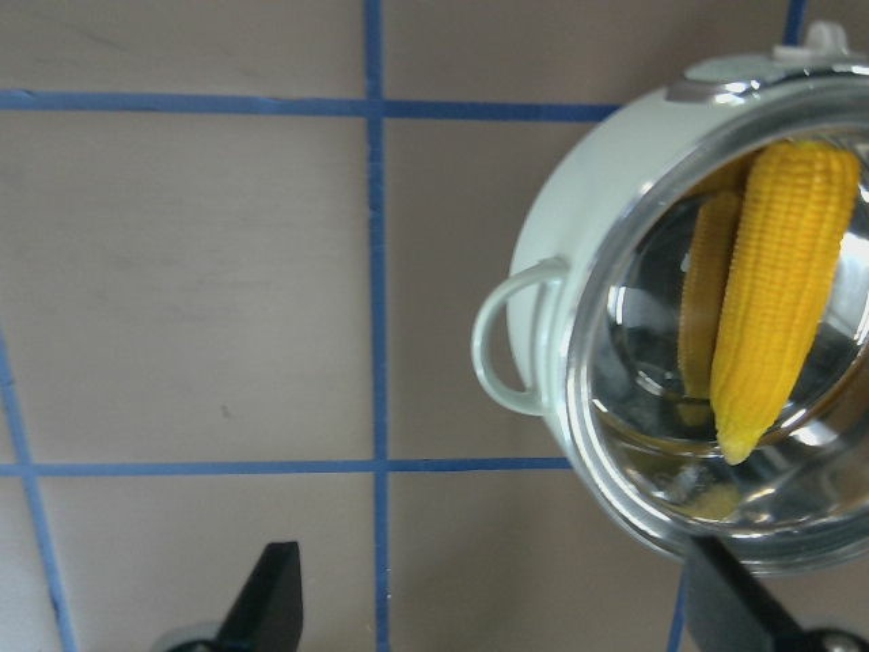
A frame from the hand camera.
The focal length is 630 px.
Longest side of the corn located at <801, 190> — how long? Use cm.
Estimated 16.9 cm.
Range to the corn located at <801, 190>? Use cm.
28.7 cm from the camera.
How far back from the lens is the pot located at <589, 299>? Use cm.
Depth: 26.6 cm.
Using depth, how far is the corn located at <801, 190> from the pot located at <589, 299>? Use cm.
It comes to 11.6 cm.
